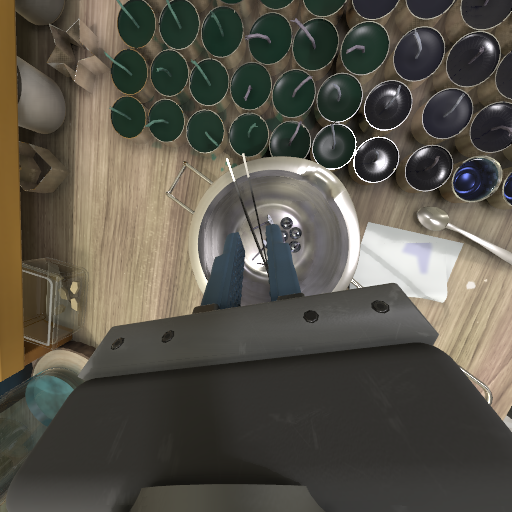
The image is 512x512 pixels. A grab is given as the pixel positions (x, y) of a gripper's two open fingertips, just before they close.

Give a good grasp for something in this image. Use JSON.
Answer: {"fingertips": [[293, 51], [315, 20]]}

